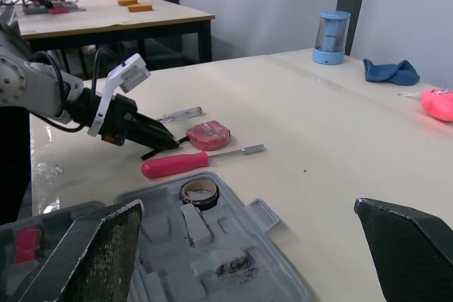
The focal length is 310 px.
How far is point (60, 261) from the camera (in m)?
0.062
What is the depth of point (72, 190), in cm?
37.4
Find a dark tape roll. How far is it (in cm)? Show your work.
Position in the image: (195, 186)
Opposite edges: (180, 195), (218, 195)
Size in pixels = 218 - 180 = 38 px
Physical size: about 4.2 cm
Distance from the camera = focal length * physical size / size in pixels = 310 * 4.2 / 38 = 34.3 cm
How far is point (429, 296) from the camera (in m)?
0.067
